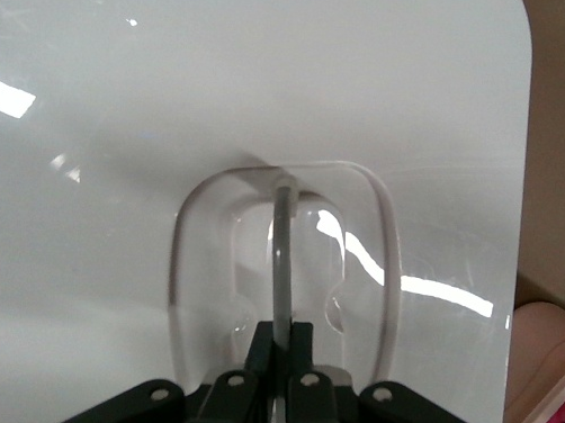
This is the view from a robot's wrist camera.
### Find the real distance, not the image one, between the spot at pixel 284,132 and the spot at pixel 54,173. Report lengths in m. Tell me briefly.
It's about 0.09 m.

### Tell me the distance between the spot at pixel 122,244 and the spot at pixel 493,133. Report lengths in m. Tell me briefly.
Roughly 0.17 m in a straight line.

### How much distance separates the camera from the spot at pixel 398,26? Report lengths in m. Tell me briefly.
Depth: 0.18 m.

### How far apart, point to point, are the spot at pixel 398,26 and the spot at pixel 190,413? Report lengths in m. Tell me briefly.
Somewhere around 0.16 m.

### How far does the camera sit from the spot at pixel 284,132? Report lengths in m. Tell me briefly.
Depth: 0.18 m.

### Is the spot at pixel 269,86 nearer to the point the photo was taken from than the spot at pixel 190,413?
nope

### camera to the spot at pixel 54,173 distance pls
Report lengths in m. Tell me briefly.
About 0.16 m.

### How far back from the lens is the spot at pixel 493,133? Report lengths in m. Tell me briefly.
It's roughly 0.20 m from the lens.

